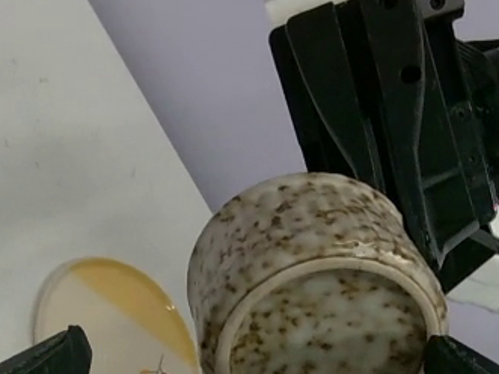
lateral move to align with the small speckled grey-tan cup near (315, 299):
0.015 metres right
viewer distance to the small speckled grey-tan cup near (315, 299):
0.142 metres
